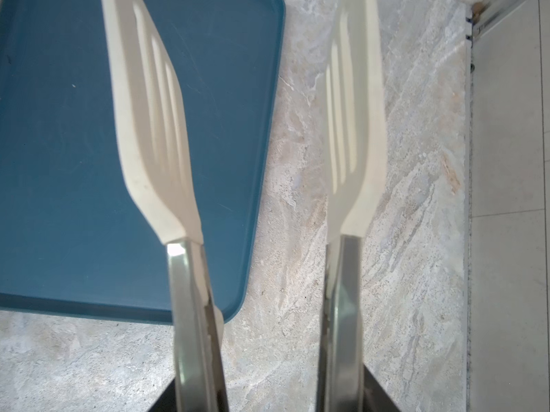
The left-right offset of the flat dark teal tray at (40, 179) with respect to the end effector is two hundred fifteen millimetres left.
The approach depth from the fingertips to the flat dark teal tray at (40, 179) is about one hundred fifty-six millimetres.
